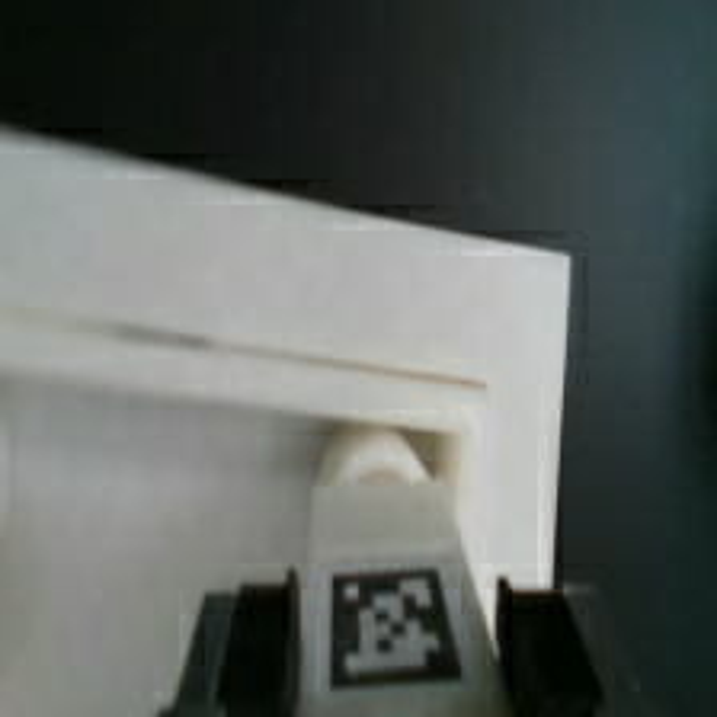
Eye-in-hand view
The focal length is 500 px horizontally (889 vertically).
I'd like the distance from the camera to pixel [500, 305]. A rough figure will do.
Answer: 5 inches.
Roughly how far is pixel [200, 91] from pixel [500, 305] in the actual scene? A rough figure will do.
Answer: 4 inches.
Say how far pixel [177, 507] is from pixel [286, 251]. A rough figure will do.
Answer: 2 inches.
